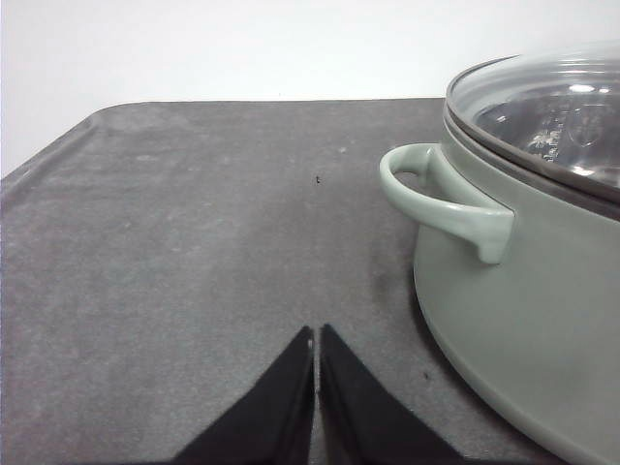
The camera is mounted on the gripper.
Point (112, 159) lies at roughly 534 mm from the camera.
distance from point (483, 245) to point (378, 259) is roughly 182 mm
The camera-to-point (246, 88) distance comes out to 713 mm.
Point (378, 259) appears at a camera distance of 357 mm.
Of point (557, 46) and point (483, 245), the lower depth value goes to point (483, 245).
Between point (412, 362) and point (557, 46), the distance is 636 mm.
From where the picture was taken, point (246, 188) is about 465 mm away.
